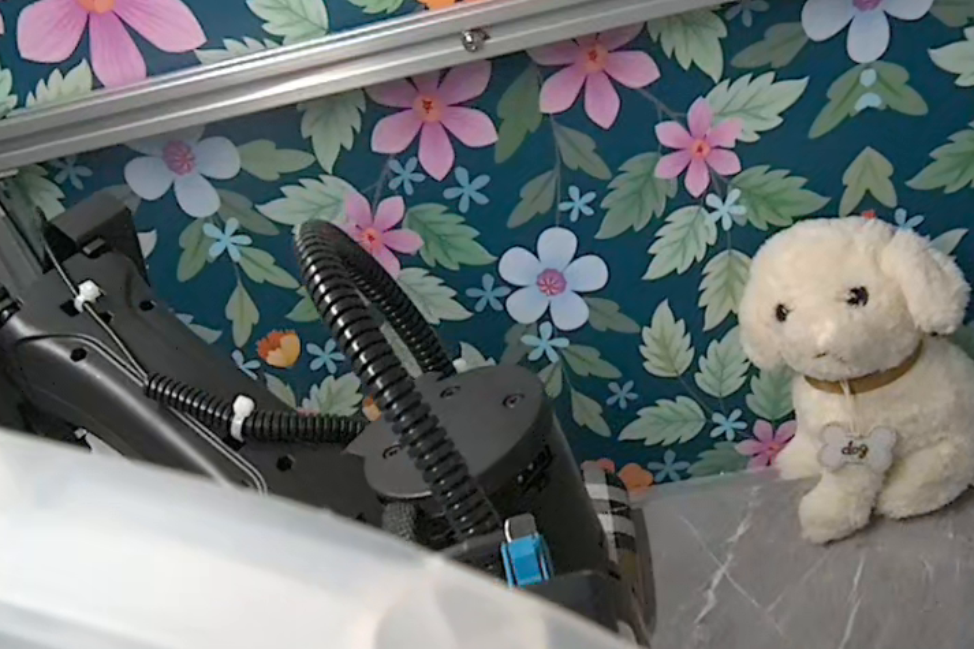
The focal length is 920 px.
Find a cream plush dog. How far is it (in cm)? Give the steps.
Location: (858, 293)
Edge pixels: (833, 219), (920, 512)
Size in pixels = sqrt((920 - 833)^2 + (512 - 219)^2) = 306 px
True size: about 21.6 cm
Distance from the camera = focal length * true size / size in pixels = 920 * 21.6 / 306 = 64.9 cm
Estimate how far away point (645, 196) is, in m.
0.693
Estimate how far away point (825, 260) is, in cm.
64.5
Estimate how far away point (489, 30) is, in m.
0.596
